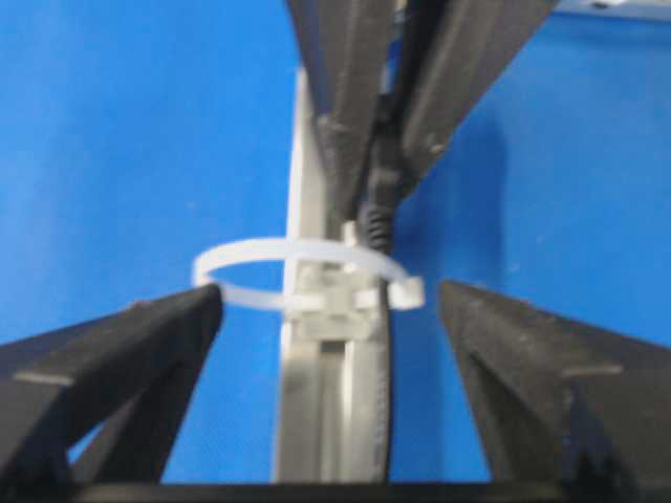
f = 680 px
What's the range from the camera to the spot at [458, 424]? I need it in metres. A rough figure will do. 0.21
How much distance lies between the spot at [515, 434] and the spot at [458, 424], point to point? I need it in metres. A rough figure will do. 0.10
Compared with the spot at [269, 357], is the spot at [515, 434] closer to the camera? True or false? True
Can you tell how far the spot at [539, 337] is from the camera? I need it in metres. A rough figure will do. 0.10
